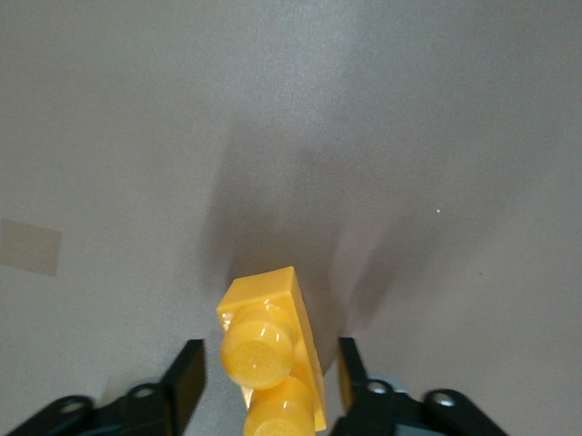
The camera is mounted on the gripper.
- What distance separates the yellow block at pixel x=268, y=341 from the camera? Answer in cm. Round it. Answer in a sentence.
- The camera is 12 cm from the yellow block at pixel x=268, y=341.
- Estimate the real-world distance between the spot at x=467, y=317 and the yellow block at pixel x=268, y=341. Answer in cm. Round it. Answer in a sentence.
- It comes to 11 cm.
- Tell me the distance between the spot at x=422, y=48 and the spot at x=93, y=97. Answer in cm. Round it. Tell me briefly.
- roughly 15 cm
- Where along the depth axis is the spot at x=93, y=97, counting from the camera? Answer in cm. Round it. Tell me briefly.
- Roughly 16 cm.
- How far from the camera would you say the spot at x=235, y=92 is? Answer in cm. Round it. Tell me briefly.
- 16 cm, roughly.
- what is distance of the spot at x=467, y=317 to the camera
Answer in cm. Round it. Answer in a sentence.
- The camera is 17 cm from the spot at x=467, y=317.
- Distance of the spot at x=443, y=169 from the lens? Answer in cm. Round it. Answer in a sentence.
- The spot at x=443, y=169 sits about 16 cm away.
